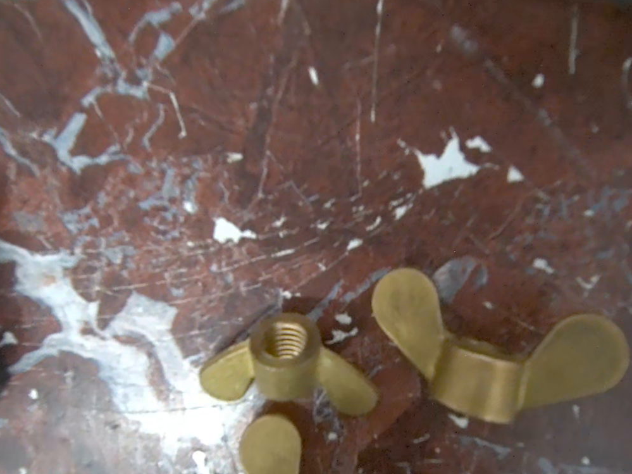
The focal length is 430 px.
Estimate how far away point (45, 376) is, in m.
0.106
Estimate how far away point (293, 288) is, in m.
0.098
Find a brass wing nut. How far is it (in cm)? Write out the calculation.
Pixel: (484, 382)
Edge pixels: (382, 328), (614, 385)
Span in the image = sqrt((614 - 382)^2 + (385 - 328)^2) = 239 px
Real span: about 4.6 cm
Distance from the camera = focal length * real span / span in the image = 430 * 4.6 / 239 = 8.3 cm
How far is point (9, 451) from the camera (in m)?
0.110
